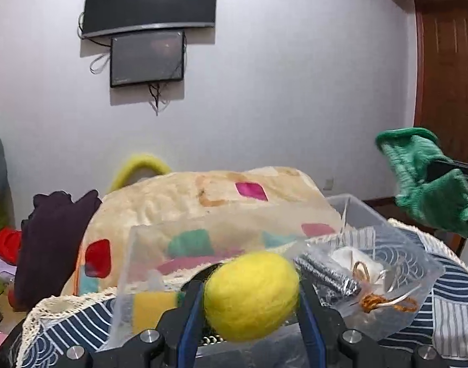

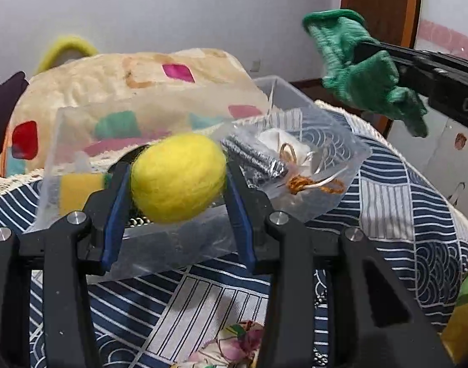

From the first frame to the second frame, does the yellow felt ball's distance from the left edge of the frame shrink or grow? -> shrink
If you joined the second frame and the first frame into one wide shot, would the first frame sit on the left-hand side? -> yes
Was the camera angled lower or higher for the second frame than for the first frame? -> lower
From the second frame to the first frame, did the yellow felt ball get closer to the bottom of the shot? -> yes
